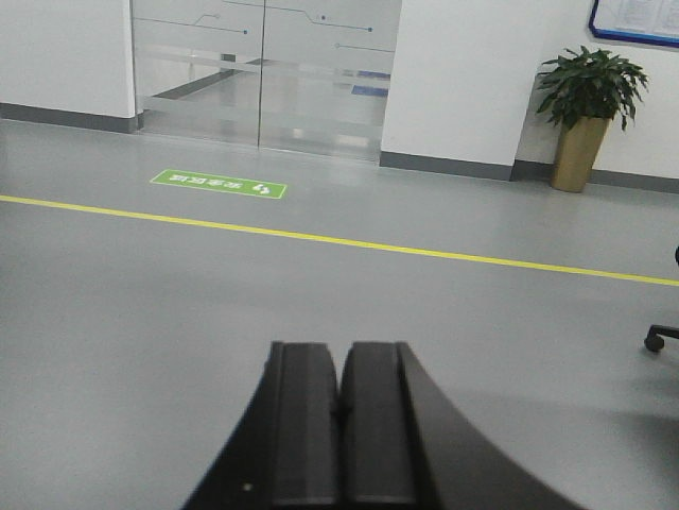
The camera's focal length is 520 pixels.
How long would a straight line from pixel (56,71) to pixel (91,145) be, in meters? Tell me briefly.

Pixel (56,71) and pixel (91,145) sit about 0.67 meters from each other.

How long would a straight line from pixel (280,434) to pixel (279,273) be, in meters? Tell me briefly.

Pixel (280,434) and pixel (279,273) sit about 2.02 meters from each other.

How long would a straight line from pixel (460,26) to pixel (581,251) be, in meters? Tell me briefly.

Pixel (460,26) and pixel (581,251) sit about 1.68 meters from each other.

Of pixel (56,71) and pixel (279,273), which lies nearer to the camera? Use a full sentence.

In this photo, of pixel (56,71) and pixel (279,273), the one closer to the camera is pixel (279,273).

